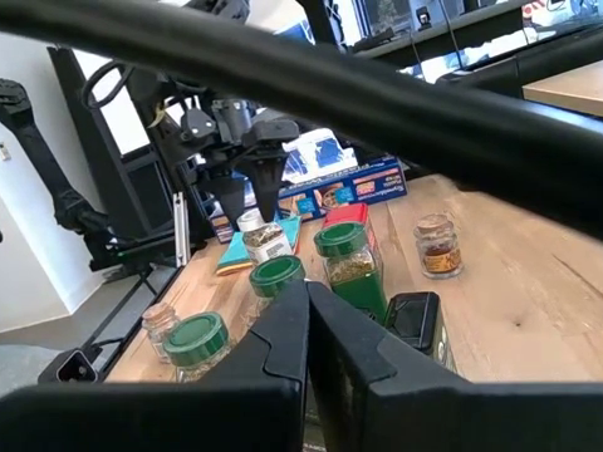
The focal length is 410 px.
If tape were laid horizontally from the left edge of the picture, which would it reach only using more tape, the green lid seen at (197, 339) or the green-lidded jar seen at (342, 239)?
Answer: the green-lidded jar
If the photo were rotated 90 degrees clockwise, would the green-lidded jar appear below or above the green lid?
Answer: below
